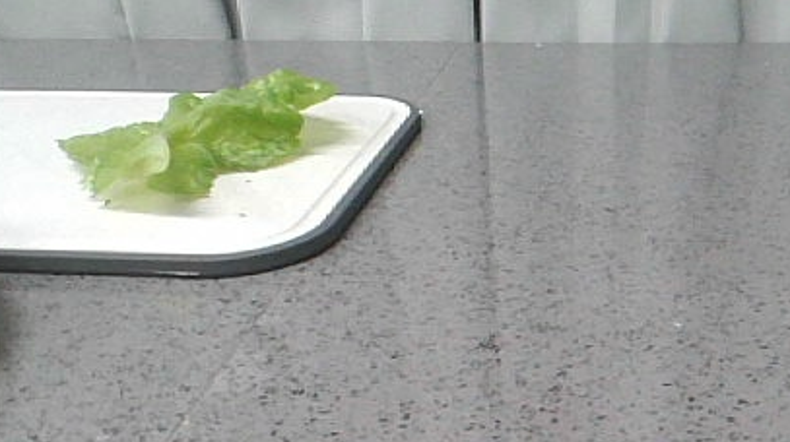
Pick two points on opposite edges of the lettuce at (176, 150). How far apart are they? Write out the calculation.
Real size ≈ 13.3 cm
Edge pixels: (87, 185), (333, 89)
Size in pixels = √((333 − 87)² + (185 − 89)²) = 264 px
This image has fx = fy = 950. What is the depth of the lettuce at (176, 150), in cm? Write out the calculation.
Depth = focal length × real size ÷ size in pixels = 950 × 13.3 ÷ 264 = 47.9 cm
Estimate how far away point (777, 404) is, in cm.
28.7
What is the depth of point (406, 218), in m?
0.426
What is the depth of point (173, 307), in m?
0.352
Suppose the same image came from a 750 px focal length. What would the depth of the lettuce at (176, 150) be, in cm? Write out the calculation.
Depth = focal length × real size ÷ size in pixels = 750 × 13.3 ÷ 264 = 37.8 cm
